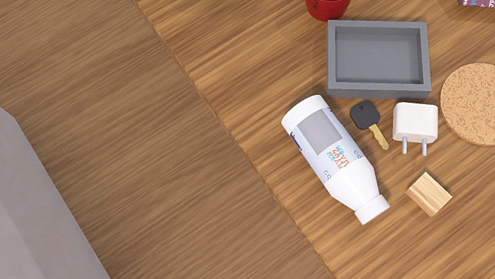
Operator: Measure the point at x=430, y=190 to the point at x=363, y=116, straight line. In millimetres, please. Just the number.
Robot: 98
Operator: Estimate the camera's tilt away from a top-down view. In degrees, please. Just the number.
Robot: 19
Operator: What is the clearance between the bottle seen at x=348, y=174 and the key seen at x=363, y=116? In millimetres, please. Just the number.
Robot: 24
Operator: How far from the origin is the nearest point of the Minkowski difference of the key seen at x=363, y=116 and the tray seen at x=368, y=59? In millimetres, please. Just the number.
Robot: 4
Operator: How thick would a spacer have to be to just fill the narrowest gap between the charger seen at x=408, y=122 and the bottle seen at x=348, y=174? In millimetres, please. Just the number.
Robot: 38
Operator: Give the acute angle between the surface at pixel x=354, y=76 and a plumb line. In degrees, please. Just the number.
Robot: 90
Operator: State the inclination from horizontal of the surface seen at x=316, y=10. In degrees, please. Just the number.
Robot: 83
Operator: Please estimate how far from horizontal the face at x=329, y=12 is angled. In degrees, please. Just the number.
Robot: 84
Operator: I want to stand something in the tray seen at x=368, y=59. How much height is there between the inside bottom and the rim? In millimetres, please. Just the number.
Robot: 15
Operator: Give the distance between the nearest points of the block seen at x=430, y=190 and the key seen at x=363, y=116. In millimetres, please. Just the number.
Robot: 41
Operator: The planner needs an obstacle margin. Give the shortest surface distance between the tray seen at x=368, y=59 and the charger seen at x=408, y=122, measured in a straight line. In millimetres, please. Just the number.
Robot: 13
